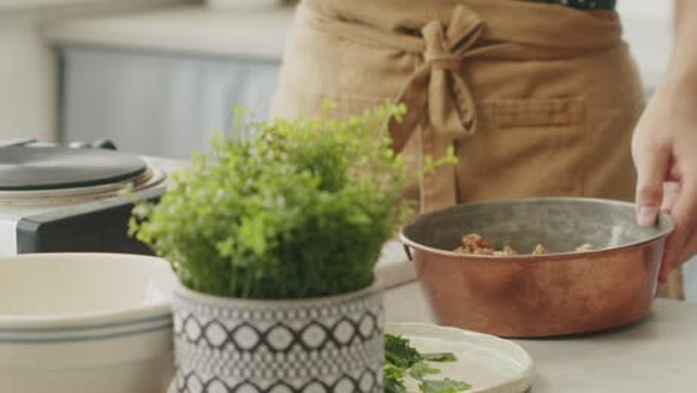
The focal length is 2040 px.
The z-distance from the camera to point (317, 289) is 136 cm.
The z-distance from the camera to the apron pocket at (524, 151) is 221 cm.
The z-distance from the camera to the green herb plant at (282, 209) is 133 cm.
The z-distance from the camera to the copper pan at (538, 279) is 166 cm.
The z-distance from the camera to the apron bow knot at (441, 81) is 214 cm.
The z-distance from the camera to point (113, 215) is 172 cm.
